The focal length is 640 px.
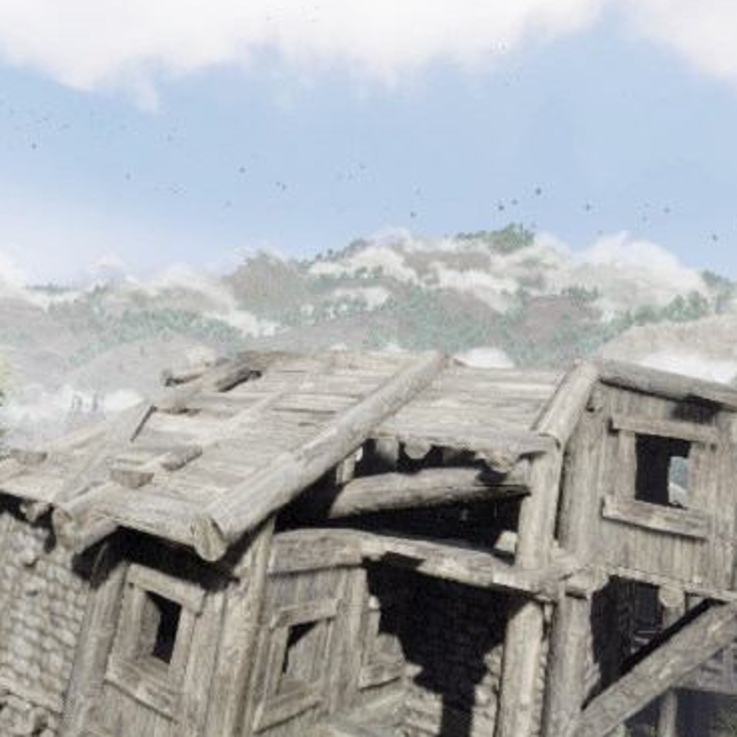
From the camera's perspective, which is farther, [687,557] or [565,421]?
[687,557]

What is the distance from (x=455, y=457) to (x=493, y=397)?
344 inches

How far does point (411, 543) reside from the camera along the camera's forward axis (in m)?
8.70

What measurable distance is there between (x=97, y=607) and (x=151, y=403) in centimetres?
425

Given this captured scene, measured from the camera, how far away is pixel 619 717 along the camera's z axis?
9211 millimetres

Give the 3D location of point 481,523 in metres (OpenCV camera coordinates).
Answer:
(2.21, 3.25, 13.06)

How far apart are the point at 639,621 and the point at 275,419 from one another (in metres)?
16.0

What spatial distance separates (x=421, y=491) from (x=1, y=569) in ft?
21.4

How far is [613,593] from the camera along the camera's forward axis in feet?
39.0

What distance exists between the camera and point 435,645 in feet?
34.4

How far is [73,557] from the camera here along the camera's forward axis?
8.33 metres

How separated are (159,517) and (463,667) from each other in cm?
596

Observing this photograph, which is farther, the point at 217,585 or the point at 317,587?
the point at 317,587

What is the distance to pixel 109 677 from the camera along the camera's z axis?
7544 mm

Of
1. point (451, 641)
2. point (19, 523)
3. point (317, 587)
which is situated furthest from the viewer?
point (451, 641)

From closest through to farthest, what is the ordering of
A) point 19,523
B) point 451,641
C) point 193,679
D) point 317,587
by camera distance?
point 193,679 < point 317,587 < point 19,523 < point 451,641

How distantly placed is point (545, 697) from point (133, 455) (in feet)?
23.5

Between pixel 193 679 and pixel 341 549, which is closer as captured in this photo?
pixel 193 679

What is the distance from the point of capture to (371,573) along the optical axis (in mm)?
9489

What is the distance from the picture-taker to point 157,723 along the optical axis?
7136 millimetres

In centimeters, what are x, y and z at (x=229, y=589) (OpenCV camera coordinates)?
(-163, 262, 706)

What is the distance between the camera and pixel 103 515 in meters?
7.39

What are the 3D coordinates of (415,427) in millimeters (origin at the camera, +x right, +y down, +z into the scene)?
(597, 898, 8945)
